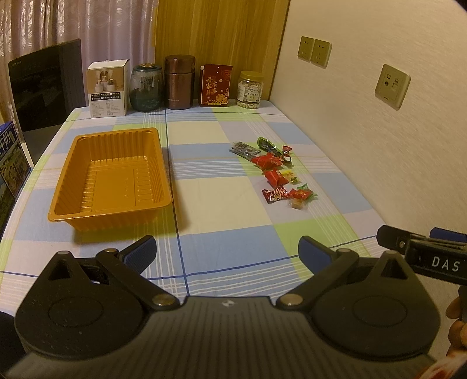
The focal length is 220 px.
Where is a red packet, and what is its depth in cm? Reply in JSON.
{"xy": [215, 86], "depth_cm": 73.9}
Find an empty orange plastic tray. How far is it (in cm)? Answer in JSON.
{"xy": [73, 208], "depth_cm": 33.2}
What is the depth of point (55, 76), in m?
0.614
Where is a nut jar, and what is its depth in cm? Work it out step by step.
Position in the image: (249, 90)
Edge pixels: (237, 88), (262, 91)
Size in the image = sqrt((262 - 237)**2 + (91 - 88)**2) = 25 px
True size ~ 9.5 cm
Distance from the camera = focal length * true size / size in the image = 220 * 9.5 / 25 = 83.6 cm
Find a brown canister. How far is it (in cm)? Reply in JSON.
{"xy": [179, 83], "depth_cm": 69.0}
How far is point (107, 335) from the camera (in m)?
0.040
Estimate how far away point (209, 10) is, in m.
0.609
